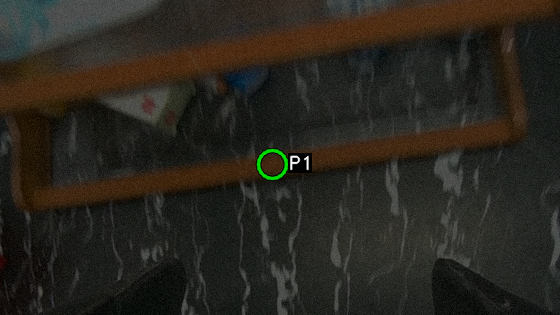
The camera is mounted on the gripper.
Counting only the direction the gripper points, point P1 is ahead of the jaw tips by 22 cm.
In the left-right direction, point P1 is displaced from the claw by 4 cm left.
